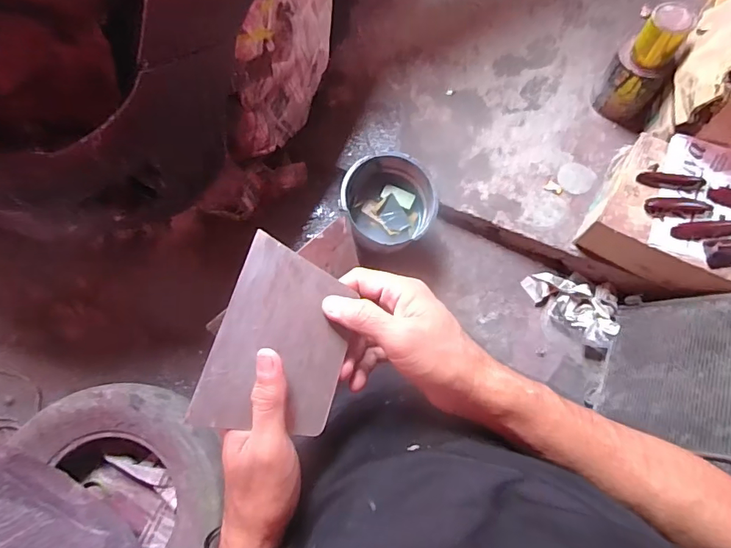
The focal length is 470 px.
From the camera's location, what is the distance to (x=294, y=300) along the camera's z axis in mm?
360

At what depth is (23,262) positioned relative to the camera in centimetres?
139.3

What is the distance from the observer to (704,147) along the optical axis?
1198mm

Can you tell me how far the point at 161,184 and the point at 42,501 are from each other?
76.1 cm

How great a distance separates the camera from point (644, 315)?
4.170 feet

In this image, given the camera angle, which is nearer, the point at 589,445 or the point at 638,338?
the point at 589,445

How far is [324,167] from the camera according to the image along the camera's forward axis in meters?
1.572

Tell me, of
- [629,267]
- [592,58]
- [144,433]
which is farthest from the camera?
[592,58]

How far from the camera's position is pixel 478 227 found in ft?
4.733

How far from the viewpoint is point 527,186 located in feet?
4.721

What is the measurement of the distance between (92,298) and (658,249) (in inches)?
61.14

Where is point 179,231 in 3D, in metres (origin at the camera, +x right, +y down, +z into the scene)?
(-0.578, -0.132, 1.435)

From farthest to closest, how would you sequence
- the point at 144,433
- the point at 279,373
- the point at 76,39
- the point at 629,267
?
the point at 629,267 → the point at 144,433 → the point at 76,39 → the point at 279,373

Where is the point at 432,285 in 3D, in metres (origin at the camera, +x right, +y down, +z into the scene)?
(0.207, 0.036, 1.460)

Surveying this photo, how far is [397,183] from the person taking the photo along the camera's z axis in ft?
4.488

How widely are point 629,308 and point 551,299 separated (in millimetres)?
203

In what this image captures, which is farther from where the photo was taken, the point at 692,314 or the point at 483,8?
the point at 483,8

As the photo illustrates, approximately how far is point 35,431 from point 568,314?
4.702ft

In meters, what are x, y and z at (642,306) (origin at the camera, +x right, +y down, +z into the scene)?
(0.754, 0.089, 1.295)

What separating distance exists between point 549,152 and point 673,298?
545 millimetres

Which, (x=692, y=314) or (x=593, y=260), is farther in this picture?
(x=593, y=260)

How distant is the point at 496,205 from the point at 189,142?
88.8 cm

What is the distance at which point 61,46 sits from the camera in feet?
2.851
